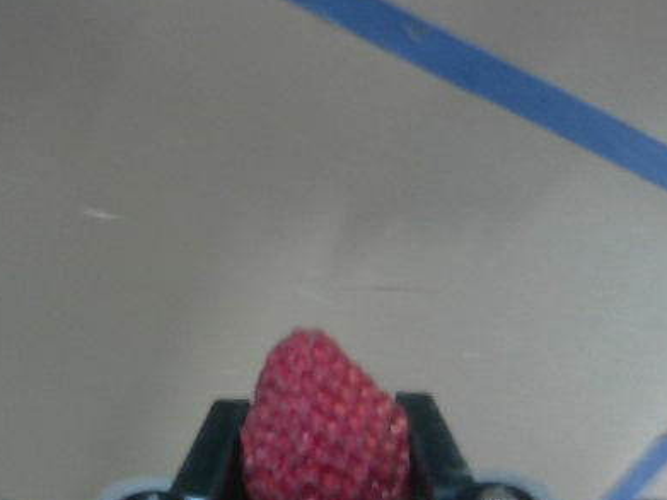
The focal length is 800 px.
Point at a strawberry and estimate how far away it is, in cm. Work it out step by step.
Position in the image: (324, 439)
Edge pixels: (243, 447), (408, 447)
Size in the image = 408 - 243 = 165 px
Physical size: about 2.7 cm
Depth = focal length * physical size / size in the image = 800 * 2.7 / 165 = 13.1 cm
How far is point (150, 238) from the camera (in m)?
0.193
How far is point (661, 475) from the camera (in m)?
0.246
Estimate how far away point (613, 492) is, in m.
0.247
